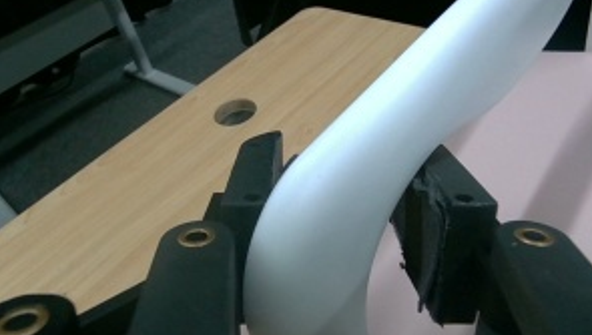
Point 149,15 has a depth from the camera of 2.225 metres.
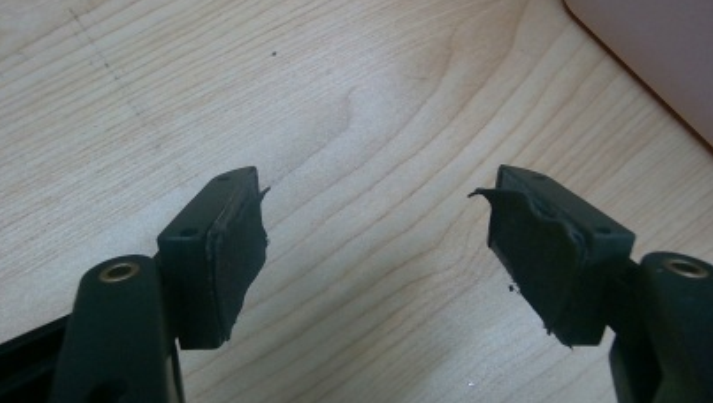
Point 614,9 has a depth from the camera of 0.150 metres.
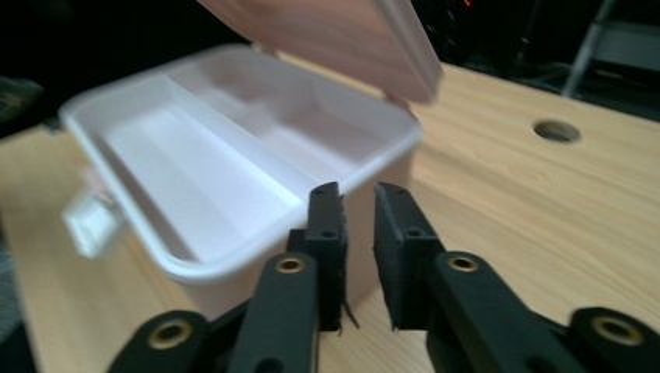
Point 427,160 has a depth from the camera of 0.383 metres.
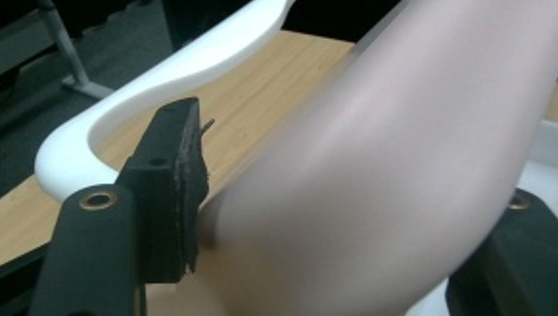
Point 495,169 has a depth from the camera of 0.074 metres.
